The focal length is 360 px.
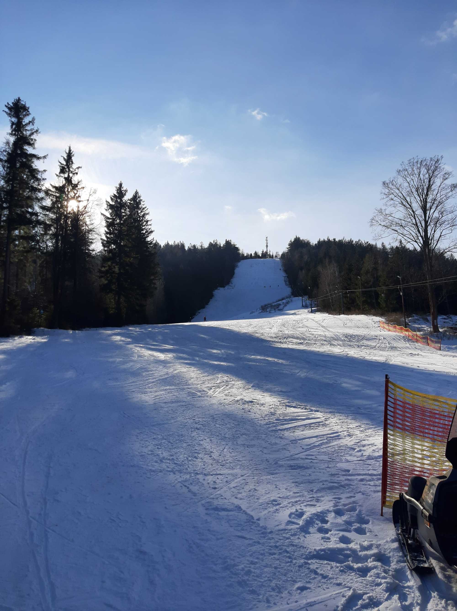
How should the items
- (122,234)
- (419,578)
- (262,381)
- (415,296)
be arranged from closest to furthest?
(419,578) < (262,381) < (122,234) < (415,296)

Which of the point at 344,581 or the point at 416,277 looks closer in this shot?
the point at 344,581

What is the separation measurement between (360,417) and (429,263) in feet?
93.1

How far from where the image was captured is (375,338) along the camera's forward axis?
84.0ft

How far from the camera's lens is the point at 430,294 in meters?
32.2

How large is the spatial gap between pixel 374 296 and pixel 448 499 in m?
60.6

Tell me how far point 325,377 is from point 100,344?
41.8 ft

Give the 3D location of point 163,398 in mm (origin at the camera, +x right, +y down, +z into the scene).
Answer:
(-1739, 2462, 9562)

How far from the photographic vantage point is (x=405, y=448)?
5.24 meters

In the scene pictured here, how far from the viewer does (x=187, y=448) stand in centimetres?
629

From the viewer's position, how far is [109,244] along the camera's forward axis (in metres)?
36.2

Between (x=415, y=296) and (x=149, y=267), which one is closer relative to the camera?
(x=149, y=267)

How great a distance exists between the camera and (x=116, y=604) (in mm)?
2934

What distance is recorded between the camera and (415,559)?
325cm

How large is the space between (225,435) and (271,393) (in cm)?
360

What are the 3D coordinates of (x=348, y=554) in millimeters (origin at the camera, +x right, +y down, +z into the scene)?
(1150, 2392, 3461)

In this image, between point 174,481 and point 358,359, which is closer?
point 174,481

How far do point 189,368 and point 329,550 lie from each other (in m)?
10.7

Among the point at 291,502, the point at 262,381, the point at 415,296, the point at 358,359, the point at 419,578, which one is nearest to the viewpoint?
the point at 419,578

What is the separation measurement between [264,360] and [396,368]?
527 cm

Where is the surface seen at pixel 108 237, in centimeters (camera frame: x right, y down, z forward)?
(-1206, -683, 3628)

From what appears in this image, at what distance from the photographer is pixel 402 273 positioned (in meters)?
56.4

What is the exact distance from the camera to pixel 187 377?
12234mm
